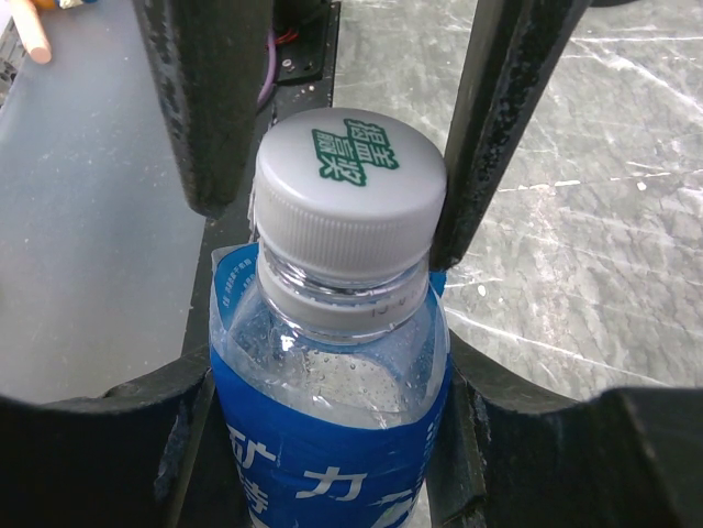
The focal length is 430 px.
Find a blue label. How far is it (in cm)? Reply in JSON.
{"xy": [349, 475], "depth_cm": 7.8}
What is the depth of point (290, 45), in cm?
47.9
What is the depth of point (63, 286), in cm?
44.1
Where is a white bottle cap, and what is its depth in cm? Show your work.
Pixel: (349, 184)
Endpoints: (255, 185), (441, 203)
Size in the image = √((441 − 255)² + (203 − 185)²) = 187 px
Actual size ≈ 2.7 cm
Distance from the camera = focal length × actual size ÷ size in the image = 430 × 2.7 ÷ 187 = 6.2 cm
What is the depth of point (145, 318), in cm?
39.6
